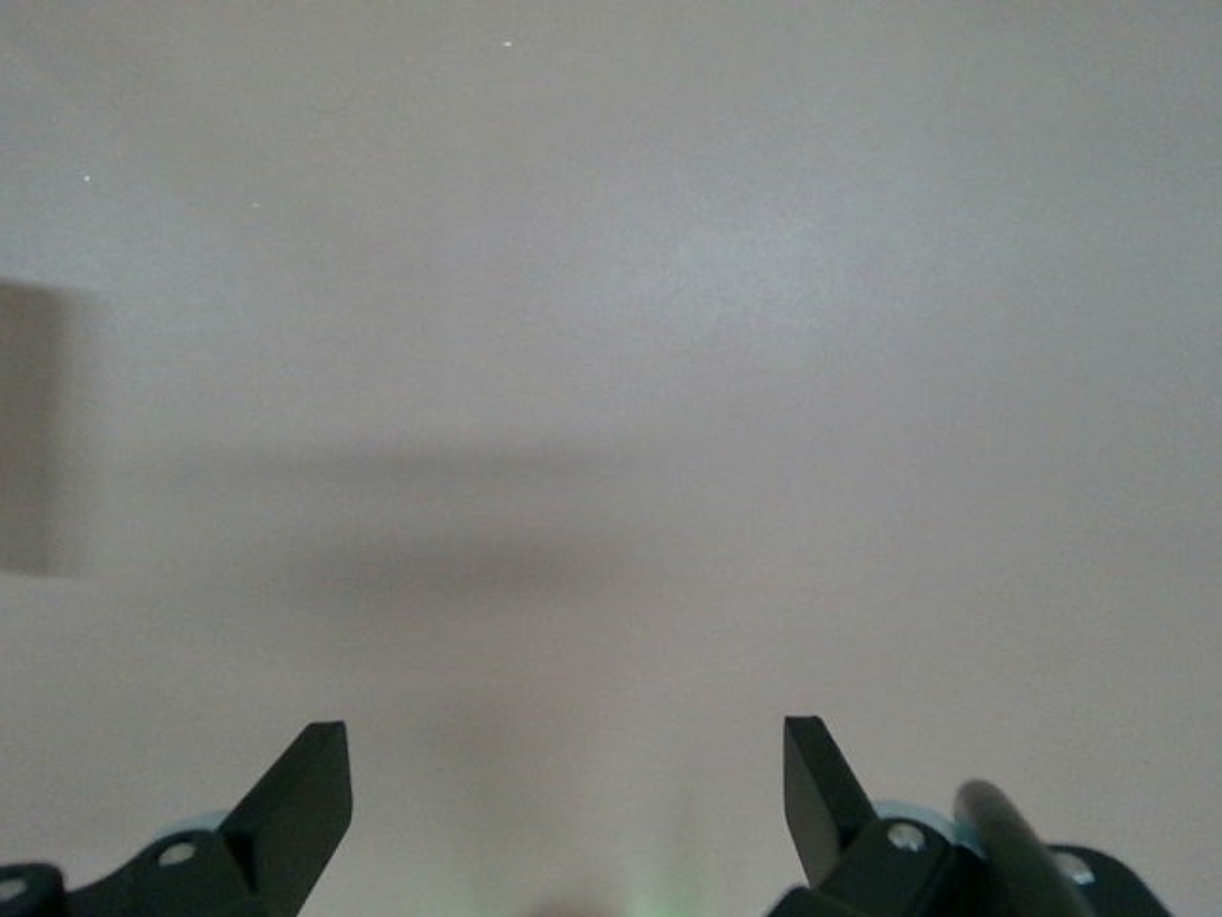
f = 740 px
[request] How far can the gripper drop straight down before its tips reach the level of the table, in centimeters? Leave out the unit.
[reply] 46.7
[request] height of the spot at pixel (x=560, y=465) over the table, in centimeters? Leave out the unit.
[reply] 0.0
